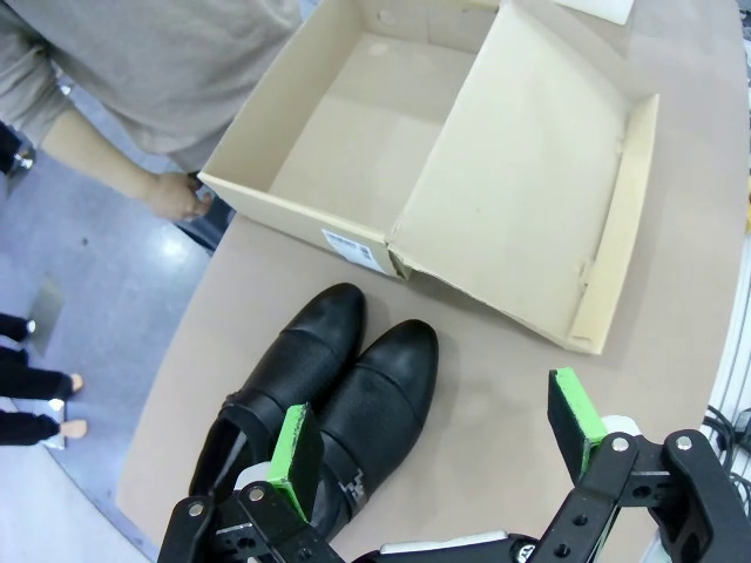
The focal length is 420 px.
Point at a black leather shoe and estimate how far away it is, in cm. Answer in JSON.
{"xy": [371, 421], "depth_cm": 36.8}
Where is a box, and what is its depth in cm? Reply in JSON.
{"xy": [458, 141], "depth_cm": 34.6}
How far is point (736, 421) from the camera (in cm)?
42.4
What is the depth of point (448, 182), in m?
0.344
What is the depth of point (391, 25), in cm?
48.7
